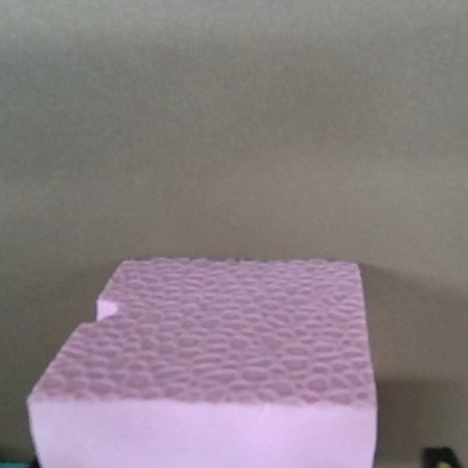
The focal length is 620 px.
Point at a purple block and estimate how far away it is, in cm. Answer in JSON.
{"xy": [208, 394], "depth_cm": 10.6}
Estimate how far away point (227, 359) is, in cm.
11.6
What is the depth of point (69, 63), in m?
0.142
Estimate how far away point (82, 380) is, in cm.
11.0
